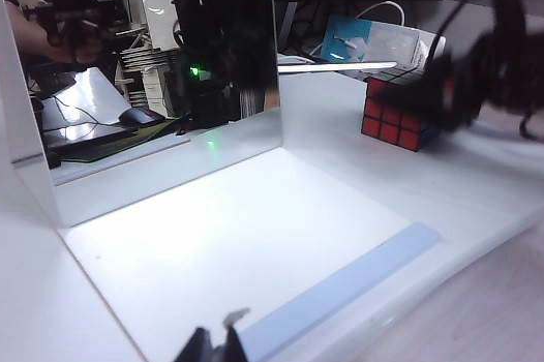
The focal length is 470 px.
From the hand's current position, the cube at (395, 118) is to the right.
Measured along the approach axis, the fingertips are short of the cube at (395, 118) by 321 millimeters.
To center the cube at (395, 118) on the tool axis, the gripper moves 124 millimeters right and 96 millimeters down.
